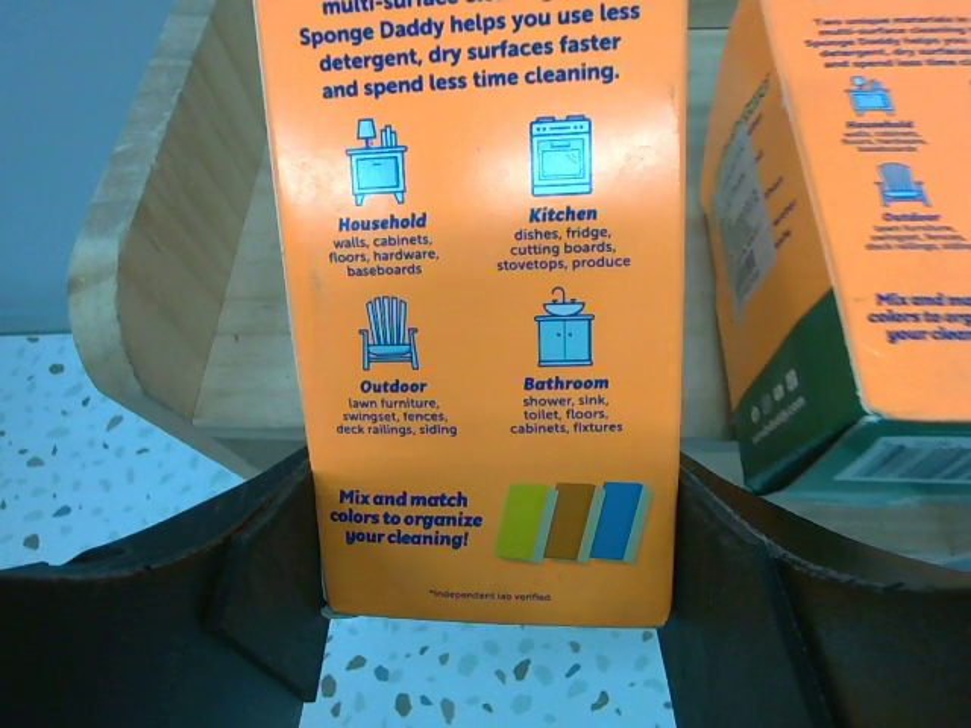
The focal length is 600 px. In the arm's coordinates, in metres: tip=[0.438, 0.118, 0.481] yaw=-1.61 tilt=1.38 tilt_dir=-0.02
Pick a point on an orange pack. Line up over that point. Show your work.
Orange pack: pixel (477, 155)
Going straight down, the gripper lands at: (491, 445)
Offset right in the picture ≈ 0.002 m
Offset up in the picture ≈ 0.024 m
Picture right, in the arm's axes = (cos(yaw), sin(yaw)) = (cos(-1.61), sin(-1.61)) = (-0.039, -0.999)
Picture up, in the arm's axes = (-sin(yaw), cos(yaw)) = (0.999, -0.039)
Move = offset right × picture right + offset up × picture up = 0.002 × (-0.039, -0.999) + 0.024 × (0.999, -0.039) = (0.024, -0.003) m
Target = tip + move = (0.438, 0.118) + (0.024, -0.003) = (0.462, 0.115) m
Distance to move = √(0.024² + (-0.003)²) = 0.024 m
Already lined up (within 0.02 m)? 0.024 ≥ 0.02, so no
